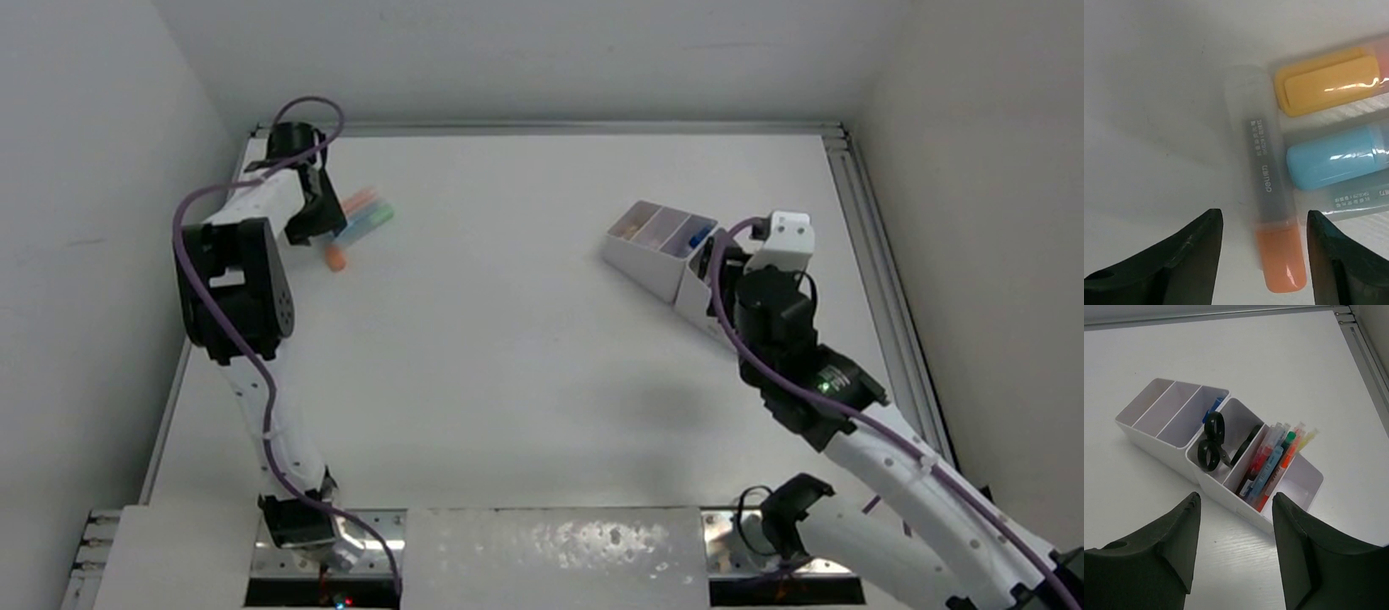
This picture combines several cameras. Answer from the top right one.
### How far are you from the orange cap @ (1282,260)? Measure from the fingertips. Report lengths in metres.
0.034 m.

